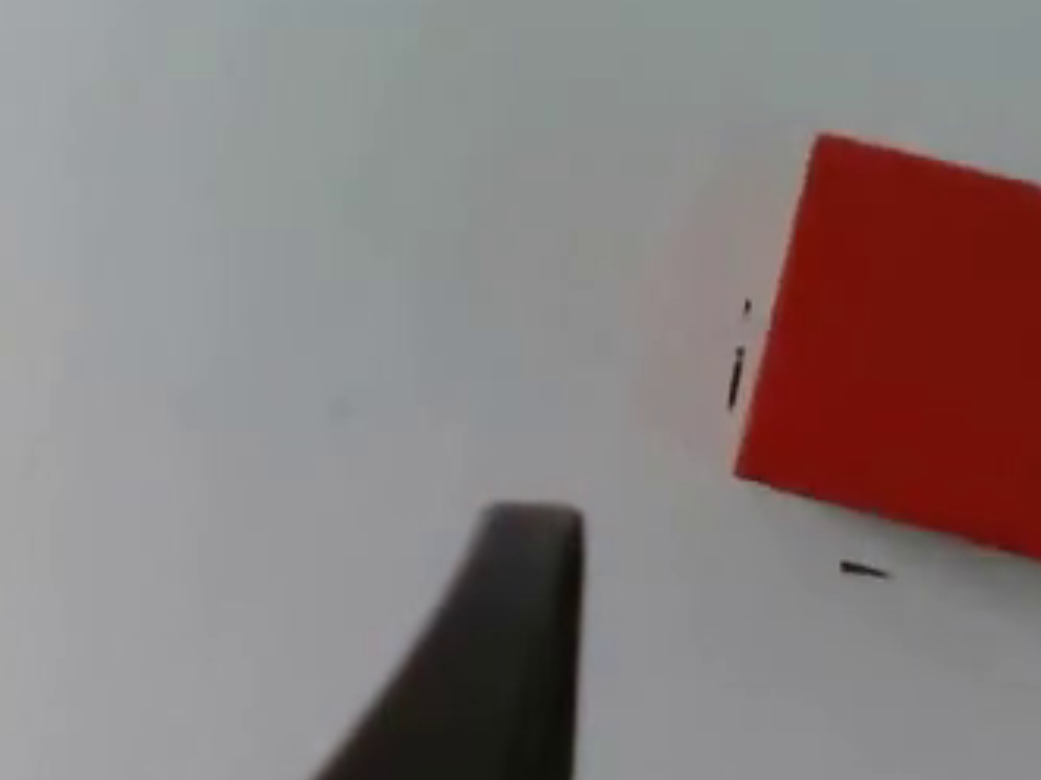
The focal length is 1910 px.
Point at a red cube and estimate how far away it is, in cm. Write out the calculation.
Pixel: (957, 344)
Edge pixels: (918, 523), (1001, 178)
Apparent size = √((1001 − 918)² + (523 − 178)²) = 355 px
Physical size ≈ 4.8 cm
Depth = focal length × physical size / apparent size = 1910 × 4.8 / 355 = 25.8 cm
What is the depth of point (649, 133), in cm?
32.2
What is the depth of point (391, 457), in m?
0.31
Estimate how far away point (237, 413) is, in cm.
31.8
